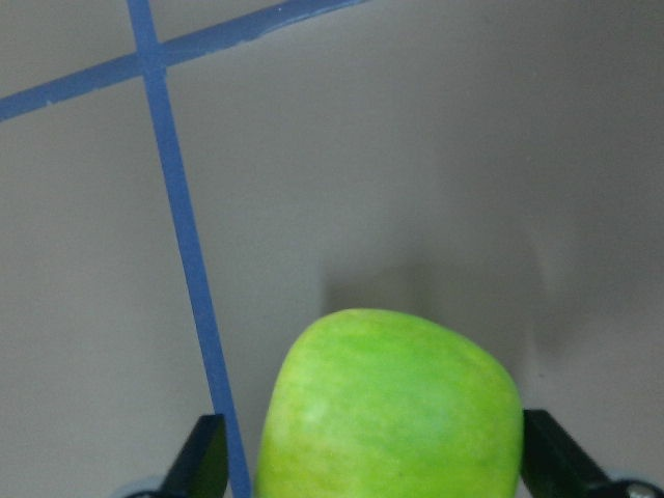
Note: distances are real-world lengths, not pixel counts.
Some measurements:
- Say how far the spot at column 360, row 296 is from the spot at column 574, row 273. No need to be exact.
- 3 inches.
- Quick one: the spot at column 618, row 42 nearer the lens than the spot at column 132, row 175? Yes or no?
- Yes.
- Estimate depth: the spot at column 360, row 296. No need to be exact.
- 7 inches.
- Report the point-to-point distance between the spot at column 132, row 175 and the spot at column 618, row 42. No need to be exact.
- 8 inches.
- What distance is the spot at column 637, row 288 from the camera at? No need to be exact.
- 6 inches.
